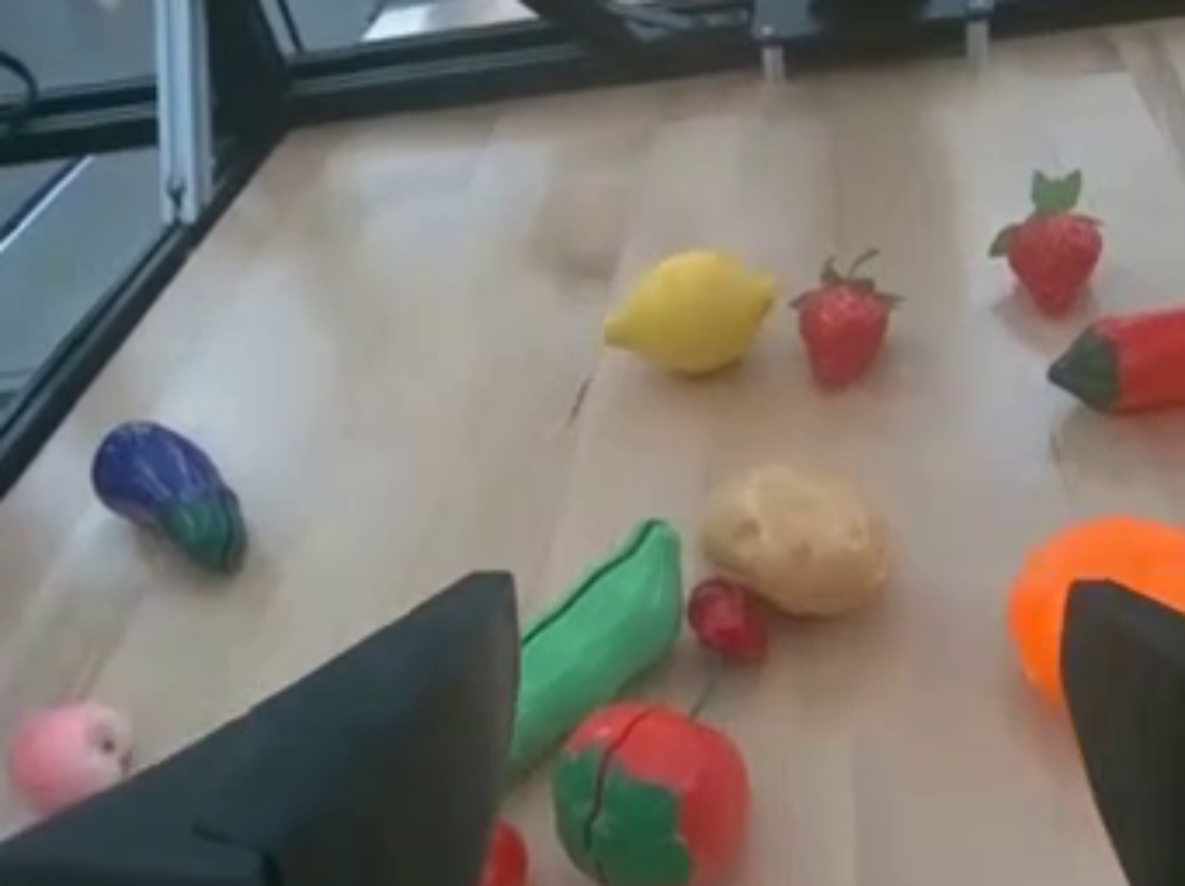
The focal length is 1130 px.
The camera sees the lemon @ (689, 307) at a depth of 0.400 m.
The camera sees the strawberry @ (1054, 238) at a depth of 0.405 m.
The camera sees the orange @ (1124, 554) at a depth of 0.273 m.
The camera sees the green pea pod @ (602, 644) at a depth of 0.299 m.
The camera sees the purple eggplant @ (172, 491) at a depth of 0.379 m.
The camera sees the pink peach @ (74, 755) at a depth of 0.308 m.
